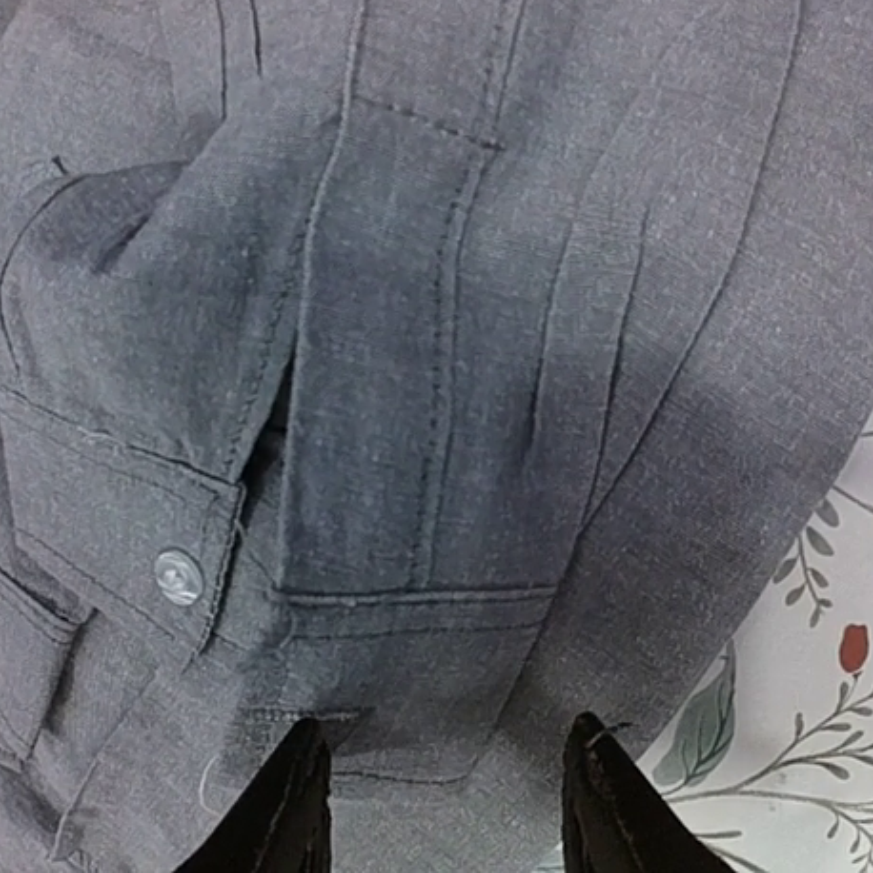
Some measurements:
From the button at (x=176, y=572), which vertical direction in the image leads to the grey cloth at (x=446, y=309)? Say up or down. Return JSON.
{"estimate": "up"}
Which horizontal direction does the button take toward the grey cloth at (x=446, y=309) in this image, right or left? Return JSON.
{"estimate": "right"}
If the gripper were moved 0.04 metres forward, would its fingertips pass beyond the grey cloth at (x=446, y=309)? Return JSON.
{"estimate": true}
